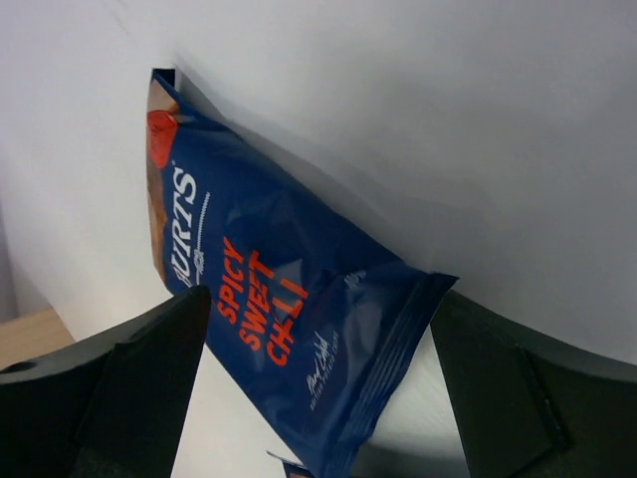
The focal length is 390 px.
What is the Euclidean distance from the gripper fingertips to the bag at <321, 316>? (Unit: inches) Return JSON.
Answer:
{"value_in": 0.4}
